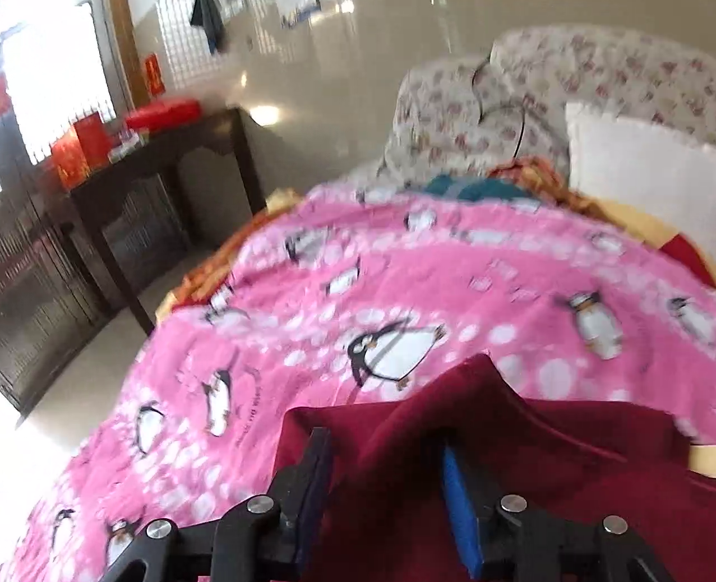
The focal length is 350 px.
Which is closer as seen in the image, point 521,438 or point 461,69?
point 521,438

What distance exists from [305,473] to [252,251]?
13.60 inches

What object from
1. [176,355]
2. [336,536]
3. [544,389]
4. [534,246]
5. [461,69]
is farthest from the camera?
[461,69]

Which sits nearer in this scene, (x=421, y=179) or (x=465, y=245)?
(x=465, y=245)

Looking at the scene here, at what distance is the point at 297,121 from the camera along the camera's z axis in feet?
4.164

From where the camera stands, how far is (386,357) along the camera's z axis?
0.180 meters

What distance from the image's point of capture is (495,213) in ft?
1.088

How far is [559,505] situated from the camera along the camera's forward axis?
88 mm

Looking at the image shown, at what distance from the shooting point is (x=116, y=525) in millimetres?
149

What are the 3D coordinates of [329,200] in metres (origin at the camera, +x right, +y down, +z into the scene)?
(-0.038, -0.123, 0.457)

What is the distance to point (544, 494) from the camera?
92mm

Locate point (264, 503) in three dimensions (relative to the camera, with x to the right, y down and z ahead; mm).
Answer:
(-23, 48, 67)

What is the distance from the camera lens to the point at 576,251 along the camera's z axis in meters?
0.225

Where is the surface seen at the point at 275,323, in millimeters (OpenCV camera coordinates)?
(-64, 24, 262)

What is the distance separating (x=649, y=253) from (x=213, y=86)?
179.6 cm

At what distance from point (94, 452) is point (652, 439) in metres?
0.415

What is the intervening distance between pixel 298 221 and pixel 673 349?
0.394 meters

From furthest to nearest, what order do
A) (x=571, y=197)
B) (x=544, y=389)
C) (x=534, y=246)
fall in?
(x=571, y=197)
(x=534, y=246)
(x=544, y=389)

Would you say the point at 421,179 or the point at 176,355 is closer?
the point at 176,355

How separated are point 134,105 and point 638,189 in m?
2.386

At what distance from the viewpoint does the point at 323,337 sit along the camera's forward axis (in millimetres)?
211

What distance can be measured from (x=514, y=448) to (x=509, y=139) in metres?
0.633

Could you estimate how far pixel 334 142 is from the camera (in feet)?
4.037
